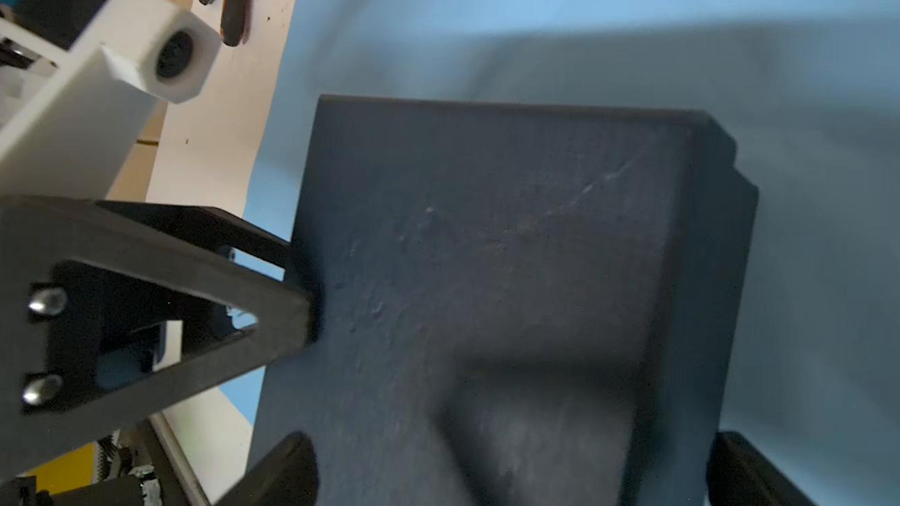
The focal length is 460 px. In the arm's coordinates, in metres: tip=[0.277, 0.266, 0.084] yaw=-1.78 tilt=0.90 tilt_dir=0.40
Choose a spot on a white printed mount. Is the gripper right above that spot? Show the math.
White printed mount: pixel (72, 112)
Where the gripper would land: (524, 451)
Offset right in the image ≈ -0.145 m
Offset up in the image ≈ 0.090 m
Image right, in the arm's axes = (cos(yaw), sin(yaw)) = (cos(-1.78), sin(-1.78)) = (-0.208, -0.978)
Image up, in the arm's axes = (-sin(yaw), cos(yaw)) = (0.978, -0.208)
Move = offset right × image right + offset up × image up = -0.145 × (-0.208, -0.978) + 0.090 × (0.978, -0.208) = (0.118, 0.123) m
Target = tip + move = (0.277, 0.266) + (0.118, 0.123) = (0.395, 0.389) m
Length of the move = √(0.118² + 0.123²) = 0.170 m
Lined up (within 0.02 m)? 0.170 ≥ 0.02, so no
